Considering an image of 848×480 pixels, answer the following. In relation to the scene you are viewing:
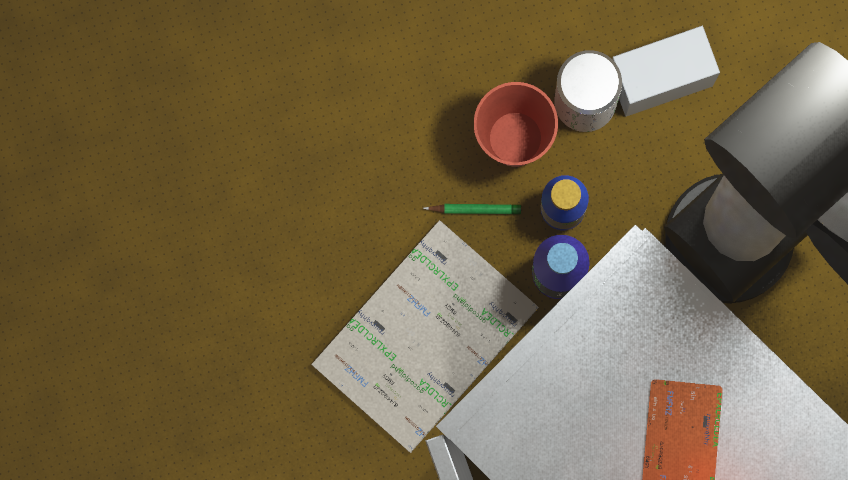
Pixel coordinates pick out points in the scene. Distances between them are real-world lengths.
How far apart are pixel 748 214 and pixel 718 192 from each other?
5.13 inches

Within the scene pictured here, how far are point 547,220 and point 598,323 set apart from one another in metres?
0.630

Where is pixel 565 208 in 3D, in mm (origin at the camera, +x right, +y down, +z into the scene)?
(143, -32, 2171)

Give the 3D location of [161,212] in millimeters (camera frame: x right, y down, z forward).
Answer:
(-281, -29, 2304)

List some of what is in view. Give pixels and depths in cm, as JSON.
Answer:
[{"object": "bottle", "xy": [559, 265], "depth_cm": 212.3}, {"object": "cup", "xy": [515, 123], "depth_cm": 229.6}]

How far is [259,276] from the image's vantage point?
2.293 metres

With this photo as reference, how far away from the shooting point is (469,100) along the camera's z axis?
2.304 metres

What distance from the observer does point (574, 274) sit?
2.150 meters

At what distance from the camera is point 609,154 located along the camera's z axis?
2292 millimetres

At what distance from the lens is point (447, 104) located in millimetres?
2305

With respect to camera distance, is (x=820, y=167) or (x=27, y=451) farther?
(x=27, y=451)

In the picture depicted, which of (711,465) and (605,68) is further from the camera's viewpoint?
(605,68)

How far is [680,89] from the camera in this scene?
88.06 inches

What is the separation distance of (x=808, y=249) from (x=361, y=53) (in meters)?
0.520

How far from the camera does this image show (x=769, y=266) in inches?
84.23

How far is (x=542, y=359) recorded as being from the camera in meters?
1.632

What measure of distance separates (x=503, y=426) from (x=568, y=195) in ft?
1.908

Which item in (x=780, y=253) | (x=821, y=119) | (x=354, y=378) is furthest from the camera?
(x=354, y=378)
